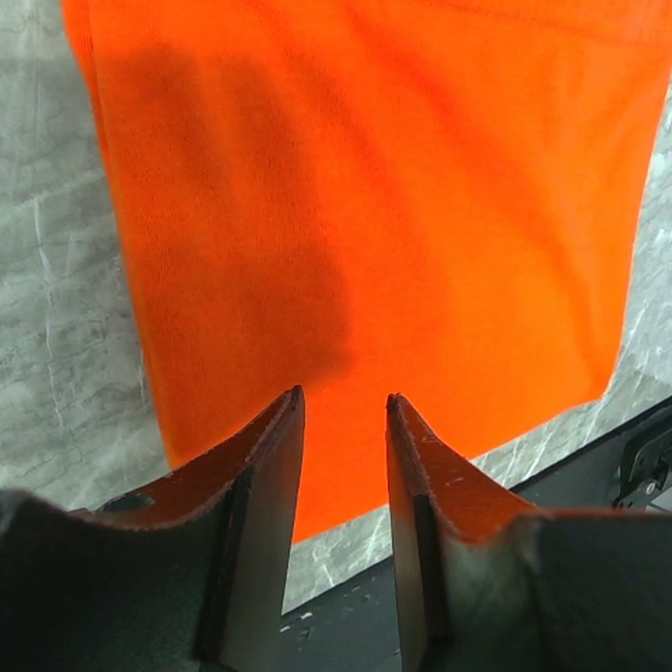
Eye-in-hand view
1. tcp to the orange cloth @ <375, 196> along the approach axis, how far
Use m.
0.064
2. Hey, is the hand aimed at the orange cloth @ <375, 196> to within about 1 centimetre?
no
